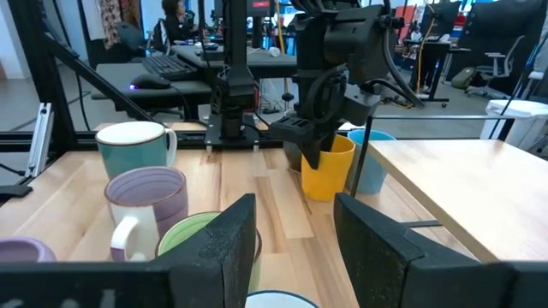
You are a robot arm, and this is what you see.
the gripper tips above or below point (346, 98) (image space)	below
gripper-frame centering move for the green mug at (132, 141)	left by 20 cm and down by 6 cm
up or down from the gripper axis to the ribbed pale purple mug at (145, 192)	down
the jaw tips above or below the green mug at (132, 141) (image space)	below
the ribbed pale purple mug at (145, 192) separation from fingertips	30 cm
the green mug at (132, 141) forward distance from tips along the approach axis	27 cm
